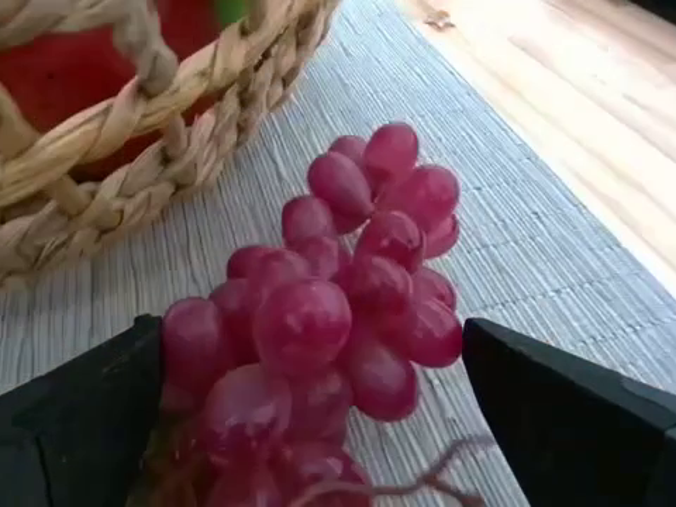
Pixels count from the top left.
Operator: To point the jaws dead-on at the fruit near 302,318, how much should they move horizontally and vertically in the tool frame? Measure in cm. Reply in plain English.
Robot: Pointing the fingers straight at the fruit near 302,318 calls for a shift of 0.6 cm left and 1.4 cm up.
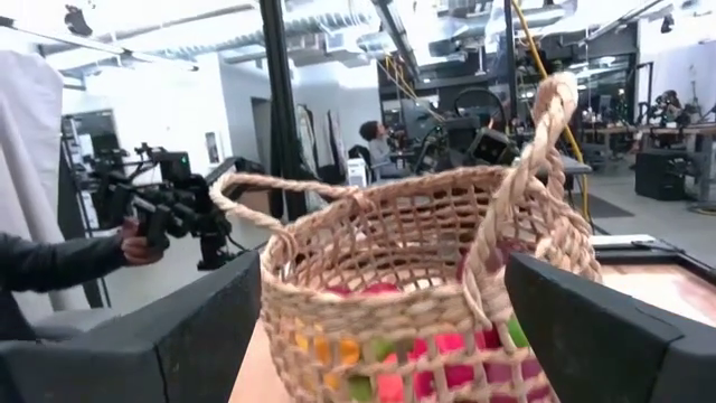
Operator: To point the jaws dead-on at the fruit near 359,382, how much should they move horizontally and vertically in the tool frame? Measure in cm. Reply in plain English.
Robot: Pointing the fingers straight at the fruit near 359,382 calls for a shift of 0.8 cm left and 11.9 cm down.
